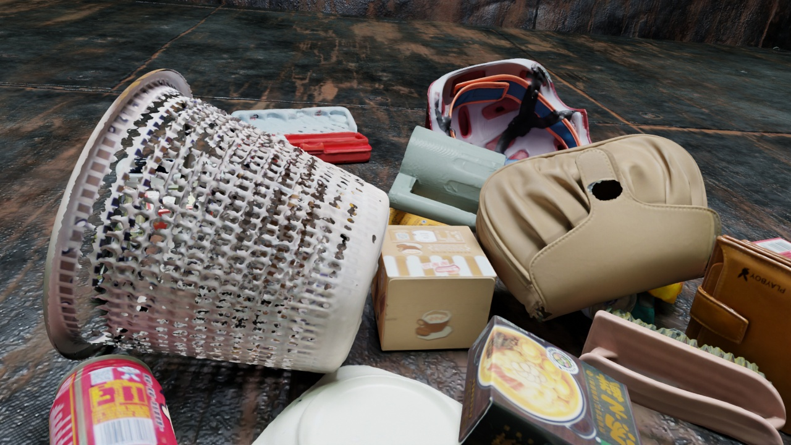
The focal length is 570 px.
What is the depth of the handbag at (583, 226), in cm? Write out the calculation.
Endpoints: (482, 247), (705, 186)
Physical span ≈ 20.7 cm
Apparent span = √((705 - 482)² + (247 - 186)²) = 231 px
Depth = focal length × physical span / apparent span = 570 × 20.7 / 231 = 51.1 cm
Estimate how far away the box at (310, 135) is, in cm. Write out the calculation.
Endpoints: (233, 116), (352, 116)
Physical span ≈ 18.9 cm
Apparent span = 352 - 233 = 119 px
Depth = focal length × physical span / apparent span = 570 × 18.9 / 119 = 90.5 cm
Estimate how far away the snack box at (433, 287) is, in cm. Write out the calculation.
Endpoints: (372, 286), (495, 286)
Physical span ≈ 11.2 cm
Apparent span = 495 - 372 = 123 px
Depth = focal length × physical span / apparent span = 570 × 11.2 / 123 = 51.9 cm
